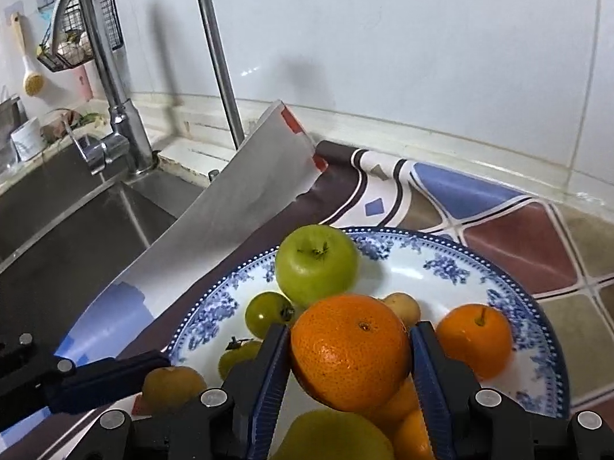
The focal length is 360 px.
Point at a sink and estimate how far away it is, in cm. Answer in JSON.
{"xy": [58, 237], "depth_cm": 34.9}
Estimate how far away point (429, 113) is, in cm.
25.0
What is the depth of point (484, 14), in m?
0.178
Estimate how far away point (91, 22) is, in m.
0.286
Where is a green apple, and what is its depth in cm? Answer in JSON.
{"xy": [317, 264], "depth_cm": 18.6}
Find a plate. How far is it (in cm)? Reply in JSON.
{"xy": [535, 317], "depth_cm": 17.7}
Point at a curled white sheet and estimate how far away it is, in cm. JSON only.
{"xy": [242, 208], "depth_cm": 26.0}
